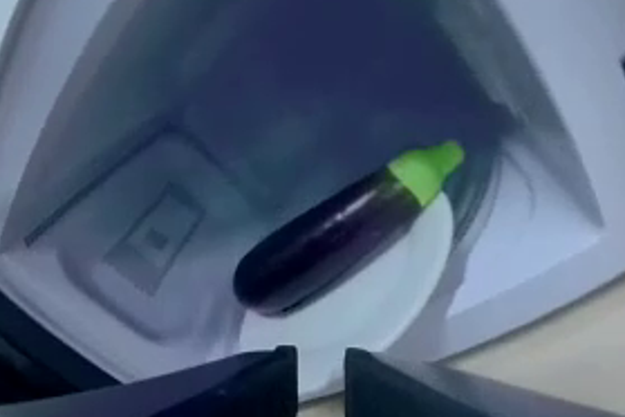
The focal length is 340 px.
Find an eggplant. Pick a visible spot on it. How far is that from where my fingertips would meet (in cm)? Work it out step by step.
Where the fingertips would meet: at (299, 342), depth ≈ 10.7 cm
Eggplant: at (350, 227), depth ≈ 20.0 cm
Forward = object depth - fingertip depth = 20.0 - 10.7 = 9.3 cm
Right of the fingertips ≈ 2.5 cm
Down from the fingertips ≈ -2.7 cm
Distance = √(forward² + right² + down²) = √(9.3² + 2.5² + (-2.7)²) = 10.0 cm
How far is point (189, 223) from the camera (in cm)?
35.4
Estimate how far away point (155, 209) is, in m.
0.327
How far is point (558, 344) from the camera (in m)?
0.139
